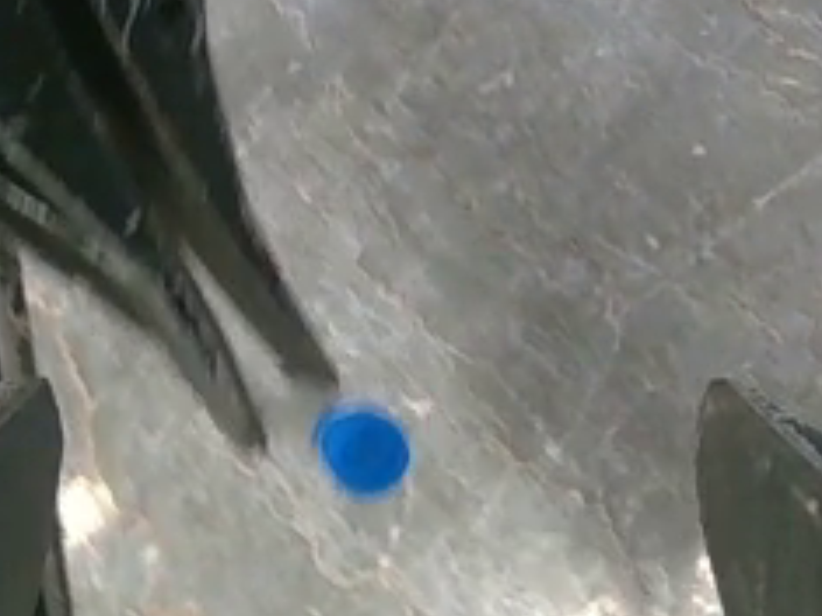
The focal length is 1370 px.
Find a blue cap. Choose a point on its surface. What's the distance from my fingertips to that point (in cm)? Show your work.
Where the fingertips would meet: at (378, 419), depth ≈ 14.9 cm
Blue cap: at (358, 435), depth ≈ 35.6 cm
Ahead = object depth - fingertip depth = 35.6 - 14.9 = 20.7 cm
Right of the fingertips ≈ -0.8 cm
Down from the fingertips ≈ 3.3 cm
Total distance = sqrt(ahead^2 + right^2 + down^2) = sqrt(20.7^2 + (-0.8)^2 + 3.3^2) = 21.0 cm
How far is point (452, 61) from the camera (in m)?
0.397
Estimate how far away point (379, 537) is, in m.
0.348
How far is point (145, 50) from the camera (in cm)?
22.5
